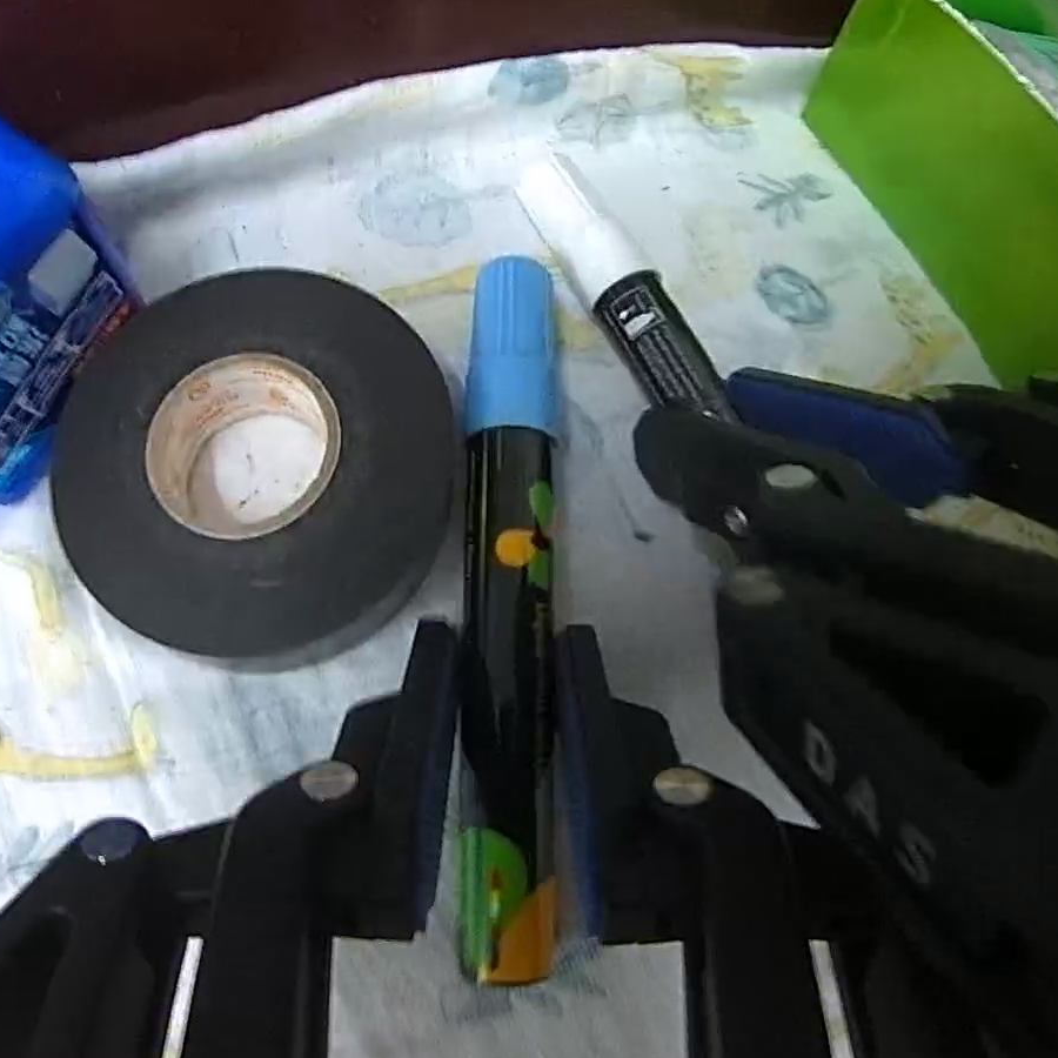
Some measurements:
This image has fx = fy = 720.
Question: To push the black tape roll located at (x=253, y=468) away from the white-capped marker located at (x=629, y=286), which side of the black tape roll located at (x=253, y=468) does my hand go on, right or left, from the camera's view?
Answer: Right.

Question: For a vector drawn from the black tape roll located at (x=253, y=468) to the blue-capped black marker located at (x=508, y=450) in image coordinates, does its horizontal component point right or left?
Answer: Right.

